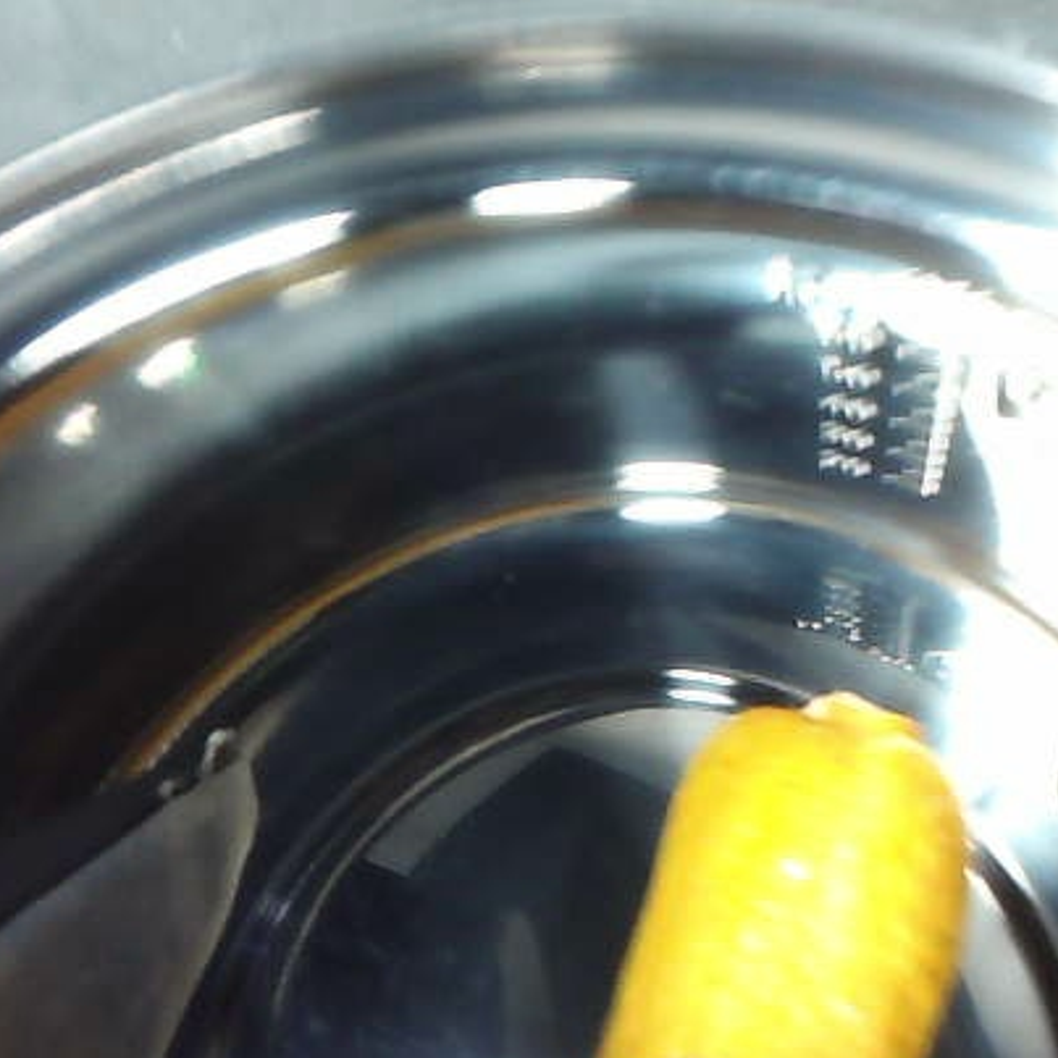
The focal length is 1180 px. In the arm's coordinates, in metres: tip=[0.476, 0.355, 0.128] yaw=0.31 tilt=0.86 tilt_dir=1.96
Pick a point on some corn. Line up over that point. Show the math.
Corn: pixel (783, 922)
Going straight down, the gripper lands at: (678, 816)
Offset right in the picture ≈ 0.013 m
Offset up in the picture ≈ -0.015 m
Picture right, in the arm's axes = (cos(yaw), sin(yaw)) = (cos(0.31), sin(0.31)) = (0.952, 0.305)
Picture up, in the arm's axes = (-sin(yaw), cos(yaw)) = (-0.305, 0.952)
Move = offset right × picture right + offset up × picture up = 0.013 × (0.952, 0.305) + (-0.015) × (-0.305, 0.952) = (0.017, -0.010) m
Goal = tip + move = (0.476, 0.355) + (0.017, -0.010) = (0.493, 0.345) m
Distance to move = √(0.017² + (-0.010)²) = 0.01972 m
Lined up already (within 0.02 m)? 0.01972 < 0.02, so yes
